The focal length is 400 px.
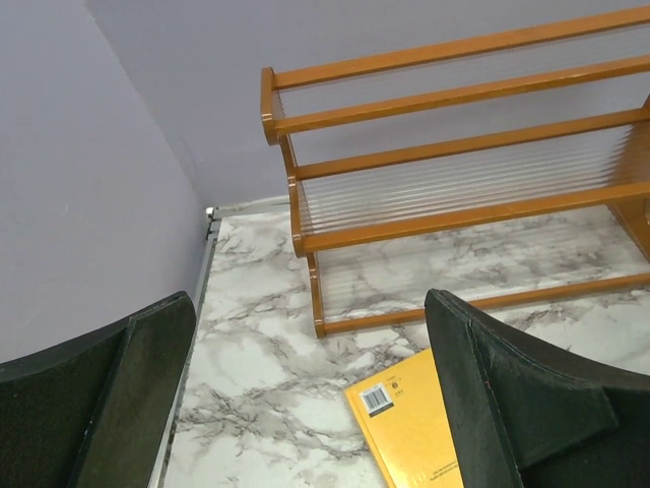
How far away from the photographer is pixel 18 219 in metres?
0.365

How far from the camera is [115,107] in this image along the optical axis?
52.3cm

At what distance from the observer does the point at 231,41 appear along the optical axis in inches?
20.76

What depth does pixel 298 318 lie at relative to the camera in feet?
1.921

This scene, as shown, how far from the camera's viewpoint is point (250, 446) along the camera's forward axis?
1.596ft

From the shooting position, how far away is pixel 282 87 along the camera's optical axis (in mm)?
436

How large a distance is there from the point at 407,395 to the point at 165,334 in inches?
16.50

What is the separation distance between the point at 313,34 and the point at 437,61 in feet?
0.600

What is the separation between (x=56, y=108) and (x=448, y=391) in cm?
48.5

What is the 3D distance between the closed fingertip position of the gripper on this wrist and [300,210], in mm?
337

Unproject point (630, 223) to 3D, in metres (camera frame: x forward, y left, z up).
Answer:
(0.582, -0.446, 0.039)

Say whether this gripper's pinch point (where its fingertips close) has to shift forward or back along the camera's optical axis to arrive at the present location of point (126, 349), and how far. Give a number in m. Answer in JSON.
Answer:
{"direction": "back", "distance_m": 0.051}

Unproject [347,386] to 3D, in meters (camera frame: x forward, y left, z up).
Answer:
(0.515, -0.025, -0.178)

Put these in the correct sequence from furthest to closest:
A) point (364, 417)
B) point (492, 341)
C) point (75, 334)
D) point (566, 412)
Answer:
1. point (364, 417)
2. point (75, 334)
3. point (492, 341)
4. point (566, 412)

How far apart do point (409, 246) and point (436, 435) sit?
285mm

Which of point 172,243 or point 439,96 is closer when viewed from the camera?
point 439,96

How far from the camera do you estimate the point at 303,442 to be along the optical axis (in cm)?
48.1

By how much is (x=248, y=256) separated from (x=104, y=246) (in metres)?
0.237

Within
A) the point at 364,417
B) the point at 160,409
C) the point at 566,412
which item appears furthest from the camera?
the point at 364,417

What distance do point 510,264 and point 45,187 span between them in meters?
0.595

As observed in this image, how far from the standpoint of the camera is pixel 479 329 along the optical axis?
10.1 cm

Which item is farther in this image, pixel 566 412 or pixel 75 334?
pixel 75 334

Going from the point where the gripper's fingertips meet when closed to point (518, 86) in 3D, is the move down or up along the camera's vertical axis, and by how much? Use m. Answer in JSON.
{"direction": "up", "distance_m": 0.170}

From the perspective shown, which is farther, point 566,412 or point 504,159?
point 504,159

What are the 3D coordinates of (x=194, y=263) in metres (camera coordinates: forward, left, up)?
(0.699, 0.236, -0.025)

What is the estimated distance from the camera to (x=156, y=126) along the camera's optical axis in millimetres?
623

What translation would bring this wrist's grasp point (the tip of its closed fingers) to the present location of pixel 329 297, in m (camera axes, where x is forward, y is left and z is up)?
(0.451, -0.009, -0.054)
